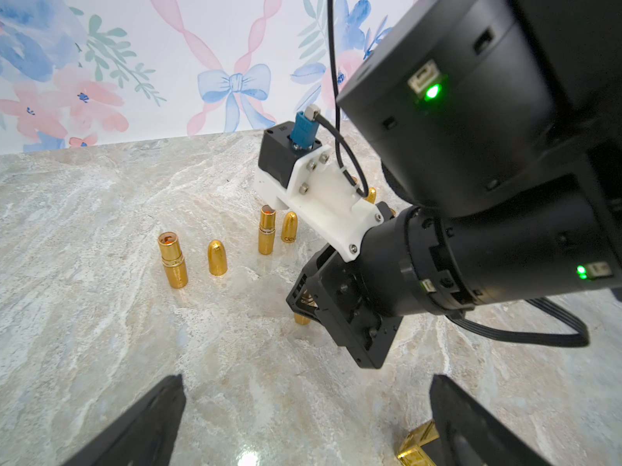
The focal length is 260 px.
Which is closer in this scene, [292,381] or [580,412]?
[292,381]

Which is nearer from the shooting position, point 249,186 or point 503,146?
point 503,146

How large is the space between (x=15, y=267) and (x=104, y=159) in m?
0.196

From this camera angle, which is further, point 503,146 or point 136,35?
point 136,35

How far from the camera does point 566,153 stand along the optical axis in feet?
0.267

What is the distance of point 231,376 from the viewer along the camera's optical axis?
0.725ft

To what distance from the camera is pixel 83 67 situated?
373mm

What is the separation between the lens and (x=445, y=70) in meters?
0.072

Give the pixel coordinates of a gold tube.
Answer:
[302, 318]

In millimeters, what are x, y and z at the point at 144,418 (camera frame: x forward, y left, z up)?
(70, 46, -48)

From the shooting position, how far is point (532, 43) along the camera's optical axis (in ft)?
0.240

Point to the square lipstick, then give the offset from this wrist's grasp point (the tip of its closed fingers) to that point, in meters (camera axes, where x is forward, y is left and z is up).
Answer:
(418, 444), offset (0.085, -0.075, -0.085)

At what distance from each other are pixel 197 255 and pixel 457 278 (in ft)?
0.883

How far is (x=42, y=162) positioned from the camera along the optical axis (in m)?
0.364

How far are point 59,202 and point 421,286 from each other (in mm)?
418

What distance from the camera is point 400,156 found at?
93 mm

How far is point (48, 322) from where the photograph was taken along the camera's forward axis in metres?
0.225

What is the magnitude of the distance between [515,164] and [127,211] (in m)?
0.387

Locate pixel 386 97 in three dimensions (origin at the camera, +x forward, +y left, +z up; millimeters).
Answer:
(80, -23, 38)
